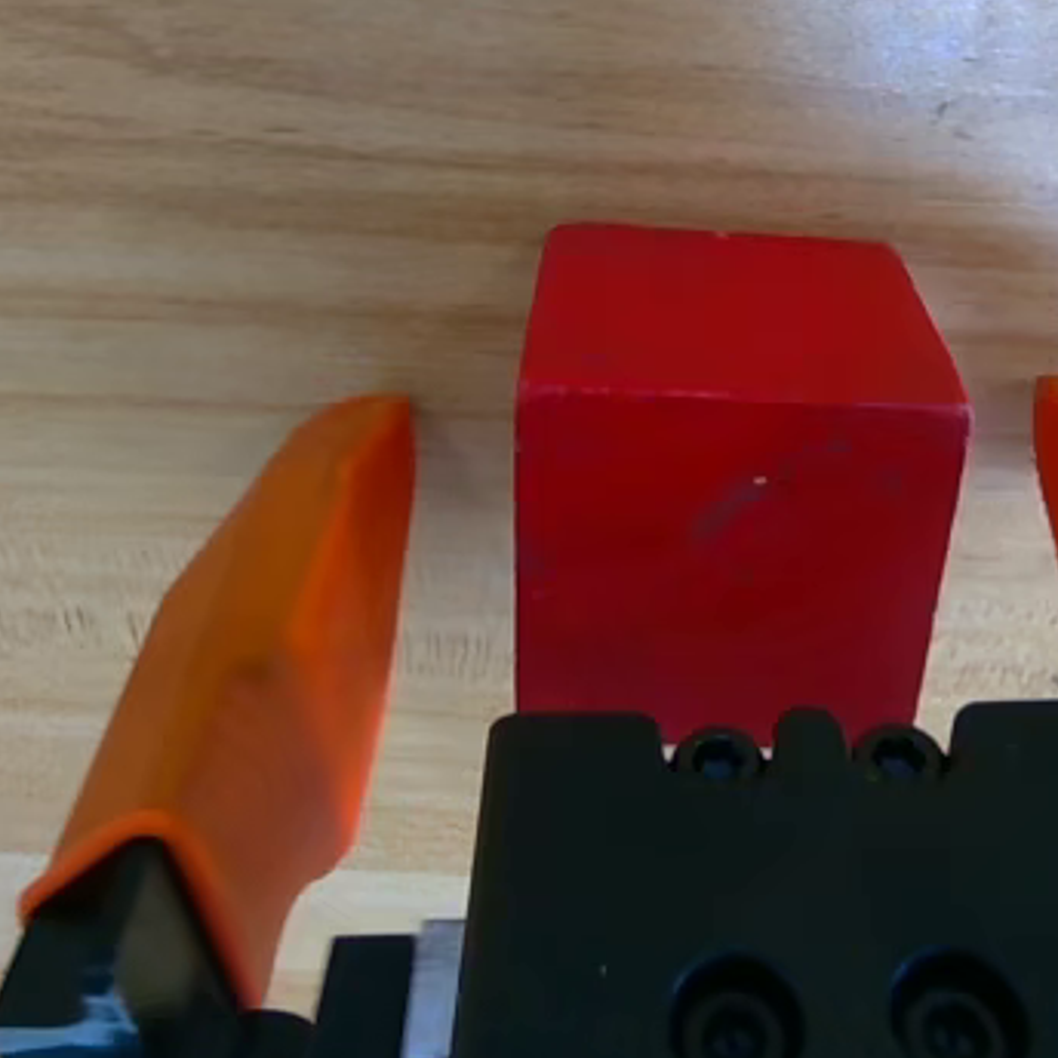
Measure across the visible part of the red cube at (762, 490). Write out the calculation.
Actual size ≈ 3.8 cm
Edge pixels: (519, 474), (955, 503)
Size in the image = √((955 − 519)² + (503 − 474)²) = 437 px
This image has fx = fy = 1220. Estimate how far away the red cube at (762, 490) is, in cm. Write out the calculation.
Depth = focal length × actual size ÷ size in the image = 1220 × 3.8 ÷ 437 = 10.6 cm
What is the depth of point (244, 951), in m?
0.087
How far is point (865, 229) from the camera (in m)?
0.140
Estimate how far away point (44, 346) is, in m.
0.146
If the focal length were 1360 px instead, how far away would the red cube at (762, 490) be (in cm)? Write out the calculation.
Depth = focal length × actual size ÷ size in the image = 1360 × 3.8 ÷ 437 = 11.8 cm
